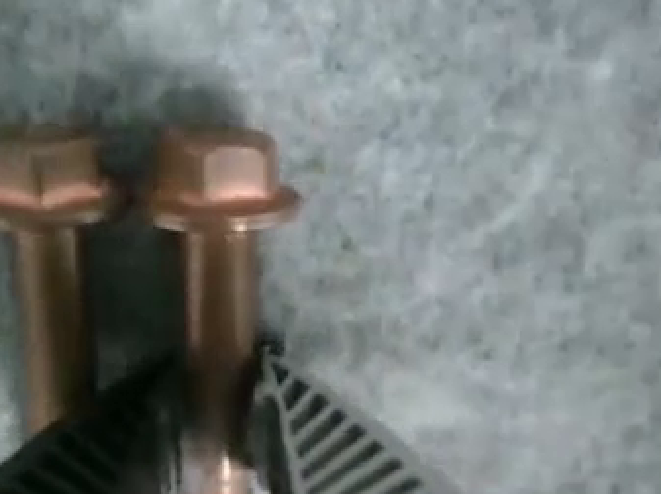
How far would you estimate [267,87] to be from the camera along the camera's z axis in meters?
0.112

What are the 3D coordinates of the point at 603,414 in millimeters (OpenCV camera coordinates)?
(38, 23, 128)

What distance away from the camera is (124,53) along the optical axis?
110mm

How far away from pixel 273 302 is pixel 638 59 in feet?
0.183

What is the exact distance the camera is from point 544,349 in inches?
4.91

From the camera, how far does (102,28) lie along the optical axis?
109mm

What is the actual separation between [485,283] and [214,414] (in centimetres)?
4.0

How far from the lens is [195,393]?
0.114m

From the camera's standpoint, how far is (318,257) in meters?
0.119

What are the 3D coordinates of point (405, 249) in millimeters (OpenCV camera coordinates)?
(10, 0, 119)

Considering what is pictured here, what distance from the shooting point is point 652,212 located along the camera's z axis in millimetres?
121

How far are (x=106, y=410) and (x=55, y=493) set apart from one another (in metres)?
0.013

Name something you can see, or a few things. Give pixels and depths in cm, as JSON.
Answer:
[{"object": "copper bolt", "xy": [218, 195], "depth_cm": 10.1}]

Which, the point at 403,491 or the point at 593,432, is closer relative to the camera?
the point at 403,491

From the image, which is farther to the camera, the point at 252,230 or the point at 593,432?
the point at 593,432

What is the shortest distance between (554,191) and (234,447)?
5.4 centimetres

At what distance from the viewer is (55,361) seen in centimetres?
11.0
